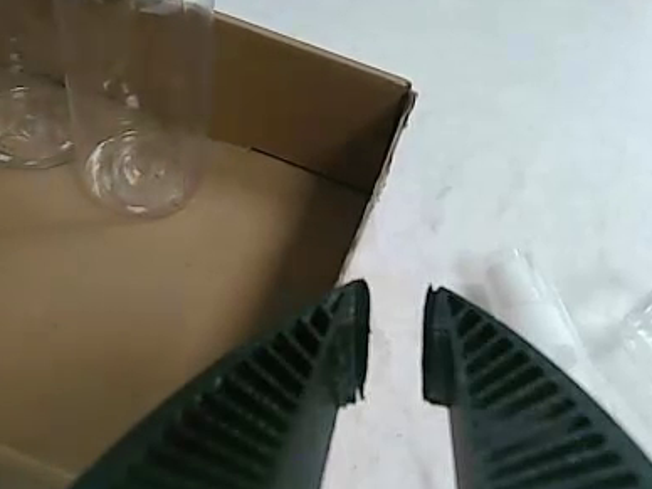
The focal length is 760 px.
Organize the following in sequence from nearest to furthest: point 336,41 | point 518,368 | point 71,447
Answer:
point 518,368
point 71,447
point 336,41

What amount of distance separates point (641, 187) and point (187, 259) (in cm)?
19.0

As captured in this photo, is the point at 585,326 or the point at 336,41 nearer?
the point at 585,326

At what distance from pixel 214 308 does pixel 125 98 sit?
69mm

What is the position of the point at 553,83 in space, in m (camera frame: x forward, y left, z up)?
(0.348, -0.108, 0.077)

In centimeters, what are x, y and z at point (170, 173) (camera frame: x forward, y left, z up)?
(26.0, 5.1, 2.4)

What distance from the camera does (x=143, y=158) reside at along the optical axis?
0.830ft

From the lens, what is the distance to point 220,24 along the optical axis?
0.247m

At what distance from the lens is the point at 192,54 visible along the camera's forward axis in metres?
0.231

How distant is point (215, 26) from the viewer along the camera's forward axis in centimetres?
24.8

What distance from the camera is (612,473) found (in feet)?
0.304

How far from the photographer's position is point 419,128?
313mm

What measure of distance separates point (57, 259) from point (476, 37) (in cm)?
22.0

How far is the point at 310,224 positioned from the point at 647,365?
0.412 ft

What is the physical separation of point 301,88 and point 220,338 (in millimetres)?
86

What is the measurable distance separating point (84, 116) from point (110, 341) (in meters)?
0.070

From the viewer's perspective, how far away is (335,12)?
1.174ft

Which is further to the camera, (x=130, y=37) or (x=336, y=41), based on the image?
(x=336, y=41)

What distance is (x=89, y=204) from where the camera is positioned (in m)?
0.262

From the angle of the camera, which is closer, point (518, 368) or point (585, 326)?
point (518, 368)

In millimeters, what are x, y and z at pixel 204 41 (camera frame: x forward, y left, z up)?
(231, 37, 61)

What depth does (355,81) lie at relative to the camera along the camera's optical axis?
9.70 inches

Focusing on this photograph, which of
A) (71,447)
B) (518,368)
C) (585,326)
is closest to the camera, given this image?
(518,368)
